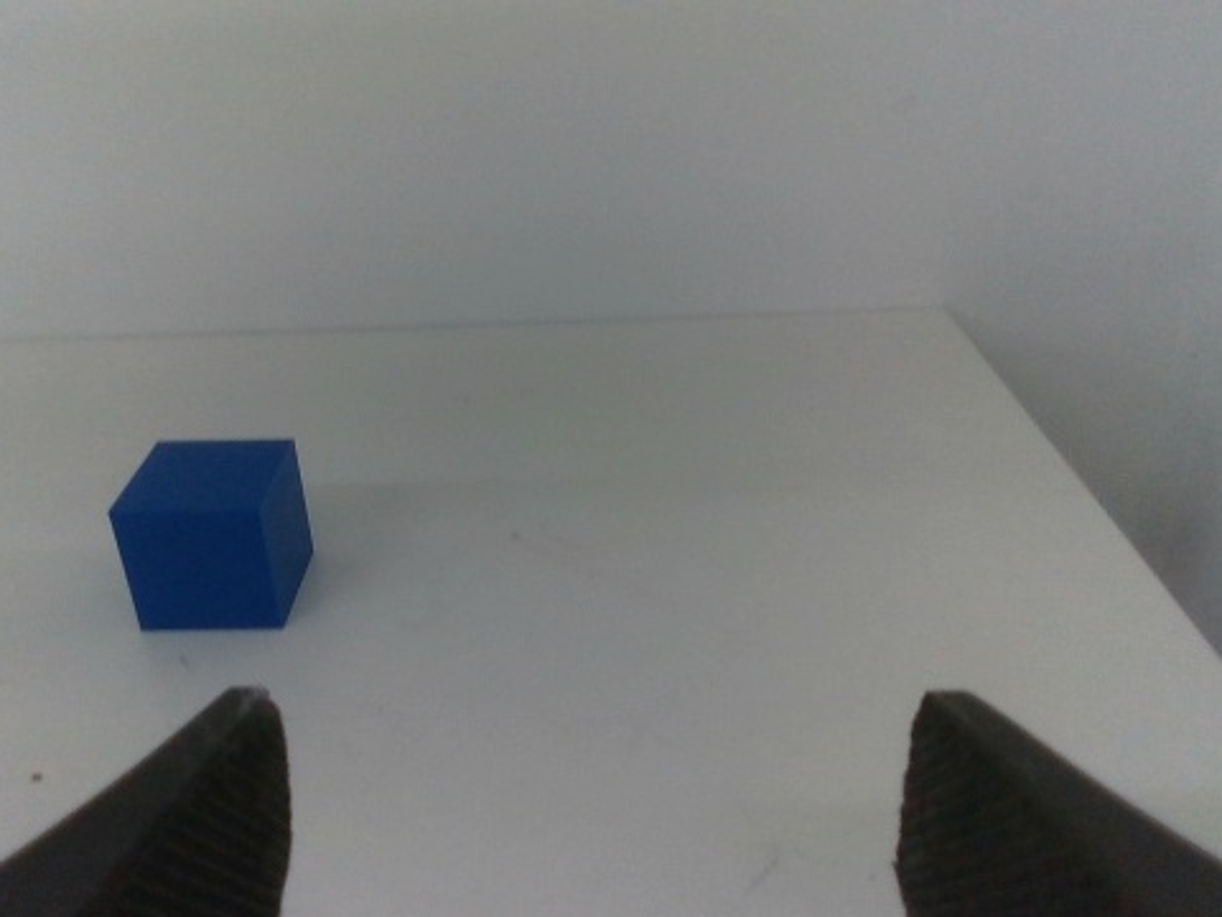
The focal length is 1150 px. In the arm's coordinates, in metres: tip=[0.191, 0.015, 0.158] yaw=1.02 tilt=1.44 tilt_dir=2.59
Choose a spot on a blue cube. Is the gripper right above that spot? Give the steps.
Blue cube: pixel (212, 533)
Where the gripper would land: below the image
Error right in the image ≈ -0.119 m
Error up in the image ≈ 0.243 m
Image right, in the arm's axes = (cos(yaw), sin(yaw)) = (cos(1.02), sin(1.02)) = (0.523, 0.852)
Image up, in the arm's axes = (-sin(yaw), cos(yaw)) = (-0.852, 0.523)
Move = error right × image right + error up × image up = -0.119 × (0.523, 0.852) + 0.243 × (-0.852, 0.523) = (-0.269, 0.026) m
Goal = tip + move = (0.191, 0.015) + (-0.269, 0.026) = (-0.078, 0.041) m
Length of the move = √((-0.269)² + 0.026²) = 0.270 m
Lined up (within 0.02 m)? 0.270 ≥ 0.02, so no
